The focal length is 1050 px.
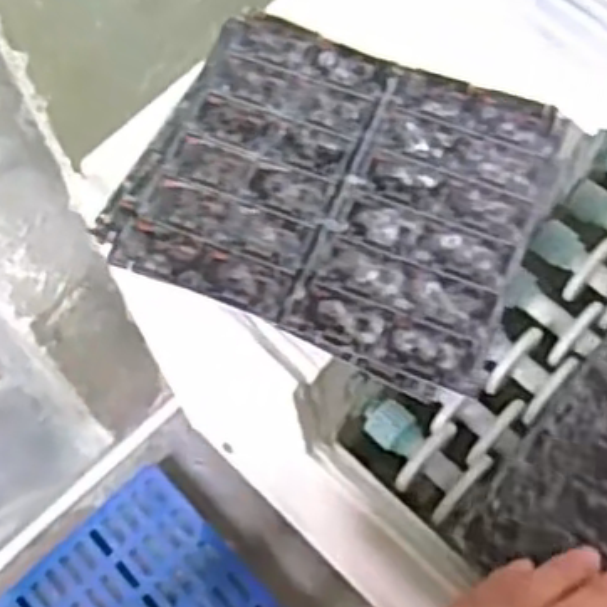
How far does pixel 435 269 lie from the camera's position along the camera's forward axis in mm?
455

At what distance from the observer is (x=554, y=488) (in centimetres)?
51.2

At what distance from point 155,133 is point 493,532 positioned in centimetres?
24.8

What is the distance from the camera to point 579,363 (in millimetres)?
538

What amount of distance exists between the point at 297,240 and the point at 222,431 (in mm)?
341

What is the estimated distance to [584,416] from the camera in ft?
1.720

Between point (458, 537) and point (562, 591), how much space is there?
89mm

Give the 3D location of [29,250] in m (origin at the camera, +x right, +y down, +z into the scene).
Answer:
(-0.263, -0.052, 1.015)

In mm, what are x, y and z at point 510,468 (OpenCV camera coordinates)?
(102, 80, 521)

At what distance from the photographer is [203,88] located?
0.495 meters

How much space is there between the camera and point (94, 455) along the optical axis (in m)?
1.545

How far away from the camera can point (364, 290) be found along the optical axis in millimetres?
452

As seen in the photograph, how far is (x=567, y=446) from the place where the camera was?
0.518 m

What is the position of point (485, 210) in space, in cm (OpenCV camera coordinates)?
(8.2, -4.2, 46.4)

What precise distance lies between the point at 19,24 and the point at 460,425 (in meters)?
0.435

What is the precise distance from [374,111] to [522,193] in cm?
7.9

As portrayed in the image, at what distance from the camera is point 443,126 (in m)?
0.481
